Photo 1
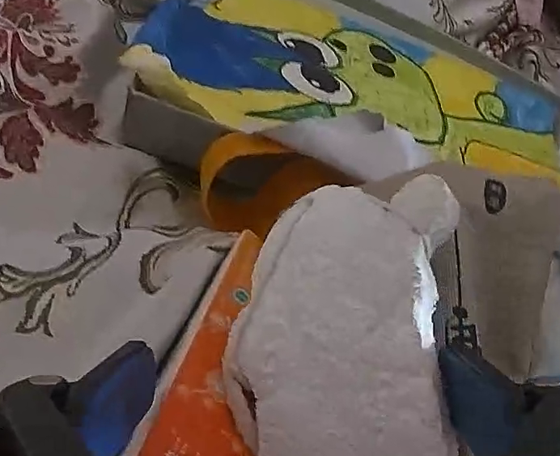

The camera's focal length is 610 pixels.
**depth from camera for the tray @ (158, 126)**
Estimated at 29.9 centimeters.

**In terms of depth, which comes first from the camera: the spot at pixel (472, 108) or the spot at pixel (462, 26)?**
The spot at pixel (472, 108), it seems.

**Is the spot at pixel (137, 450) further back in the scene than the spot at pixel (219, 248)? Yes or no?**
no

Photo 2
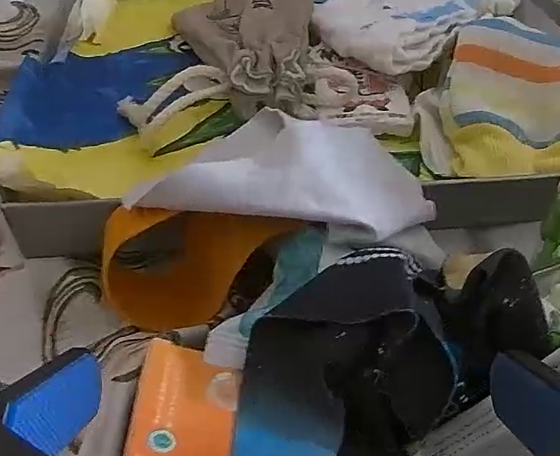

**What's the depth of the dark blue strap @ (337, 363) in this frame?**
That's 17.0 centimeters.

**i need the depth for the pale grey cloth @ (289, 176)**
Estimated at 19.5 centimeters.

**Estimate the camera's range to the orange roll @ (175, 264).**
Estimated at 23.5 centimeters.

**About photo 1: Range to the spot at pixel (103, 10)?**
Around 36.2 centimeters.

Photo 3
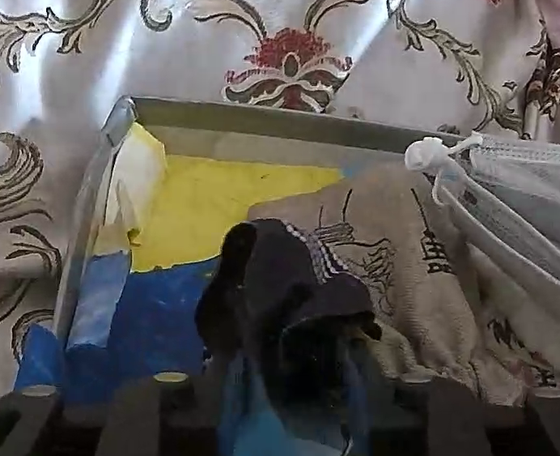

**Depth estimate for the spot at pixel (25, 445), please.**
About 7.5 centimeters.

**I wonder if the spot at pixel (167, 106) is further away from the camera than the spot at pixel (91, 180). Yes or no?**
yes

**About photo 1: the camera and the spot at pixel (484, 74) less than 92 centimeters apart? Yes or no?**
yes

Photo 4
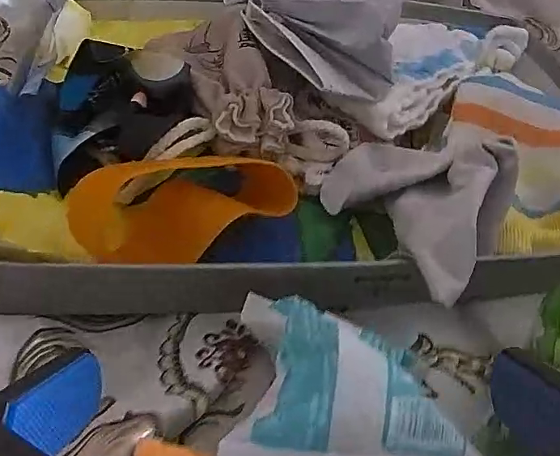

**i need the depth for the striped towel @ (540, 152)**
The depth is 29.1 centimeters.

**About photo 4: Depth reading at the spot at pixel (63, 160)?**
27.1 centimeters, roughly.

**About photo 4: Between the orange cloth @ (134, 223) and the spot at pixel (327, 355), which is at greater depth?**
I'd go with the orange cloth @ (134, 223).

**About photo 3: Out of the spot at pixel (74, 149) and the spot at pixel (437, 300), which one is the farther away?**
It would be the spot at pixel (74, 149).

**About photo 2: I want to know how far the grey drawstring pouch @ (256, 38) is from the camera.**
The grey drawstring pouch @ (256, 38) sits about 31.6 centimeters away.

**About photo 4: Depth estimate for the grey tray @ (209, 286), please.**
Its depth is about 23.0 centimeters.

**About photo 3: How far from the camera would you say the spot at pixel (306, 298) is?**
It's 14.4 centimeters away.

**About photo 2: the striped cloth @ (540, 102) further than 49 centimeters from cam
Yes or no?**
no

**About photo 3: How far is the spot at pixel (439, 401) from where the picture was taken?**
The camera is 9.2 centimeters from the spot at pixel (439, 401).

